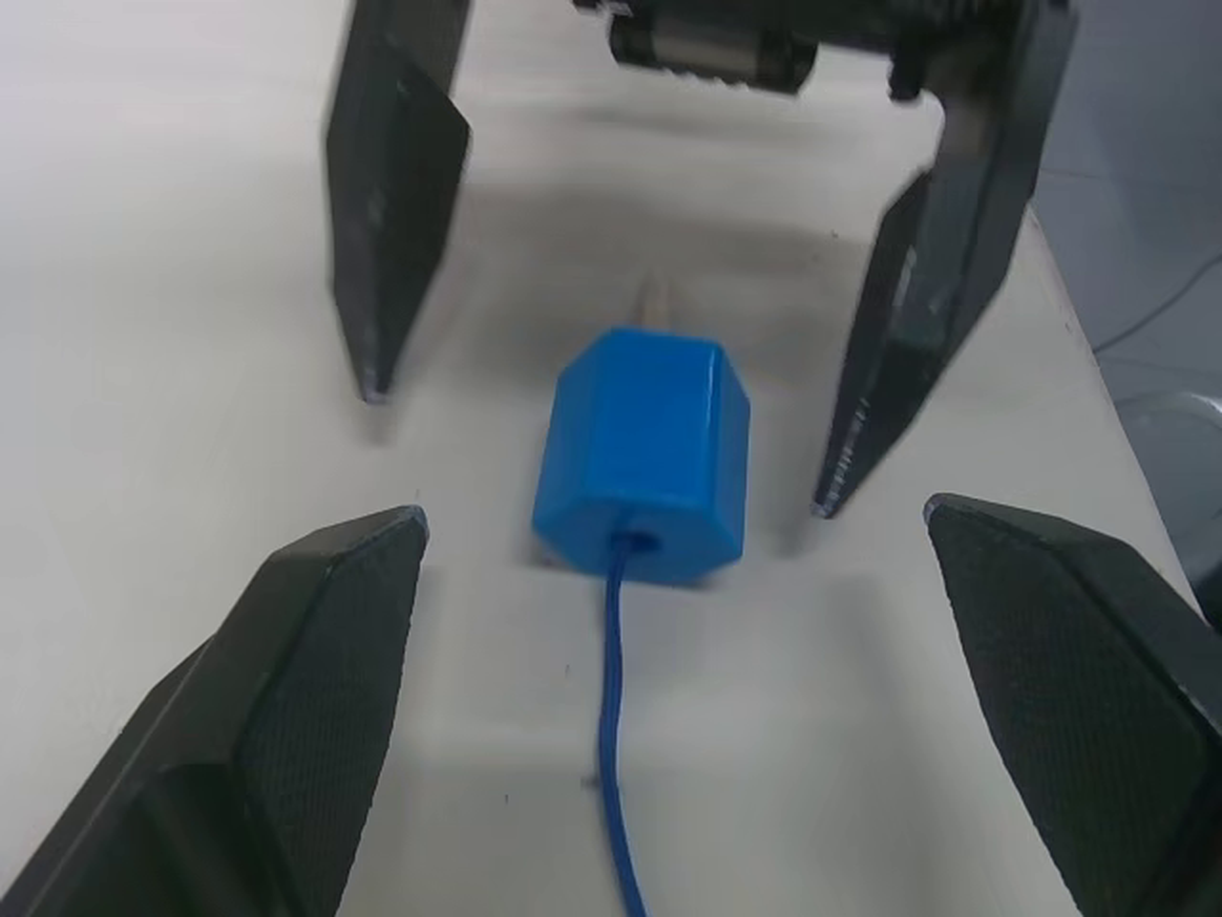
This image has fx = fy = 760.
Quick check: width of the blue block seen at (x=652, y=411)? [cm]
3.1 cm

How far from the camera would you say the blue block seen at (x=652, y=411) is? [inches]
4.3 in

